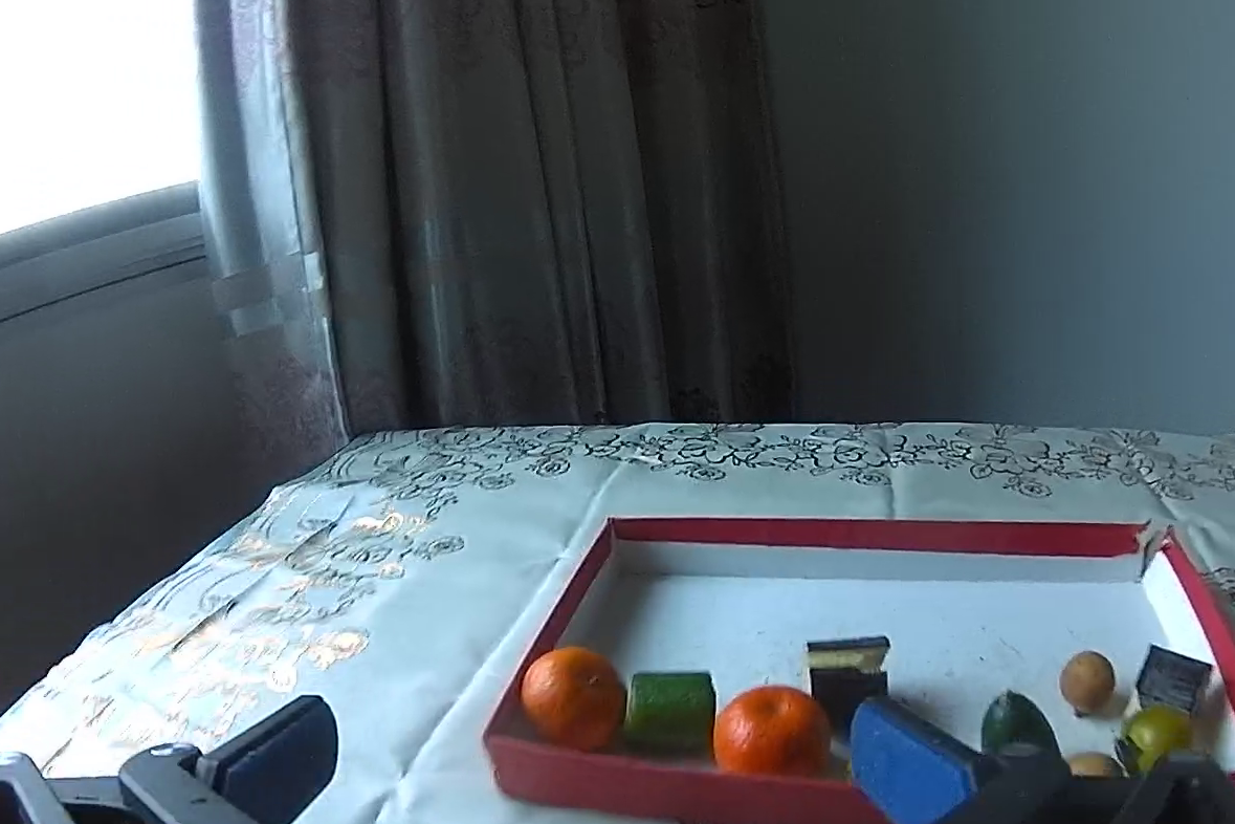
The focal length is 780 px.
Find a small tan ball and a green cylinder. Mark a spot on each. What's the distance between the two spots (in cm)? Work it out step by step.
Small tan ball: pixel (1086, 682), depth ~ 28.1 cm
Green cylinder: pixel (670, 709), depth ~ 29.8 cm
Offset in the image plane ~ 18.0 cm
Depth offset = 29.8 - 28.1 = 1.7 cm
Straight-line distance = sqrt(offset in the image plane**2 + depth offset**2) = sqrt(18.0**2 + 1.7**2) = 18.1 cm
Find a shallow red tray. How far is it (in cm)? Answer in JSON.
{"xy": [838, 536], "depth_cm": 40.7}
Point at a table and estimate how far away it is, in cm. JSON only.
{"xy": [429, 520], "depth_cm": 54.5}
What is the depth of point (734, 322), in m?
1.269
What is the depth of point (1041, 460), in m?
0.530
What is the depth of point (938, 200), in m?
1.063
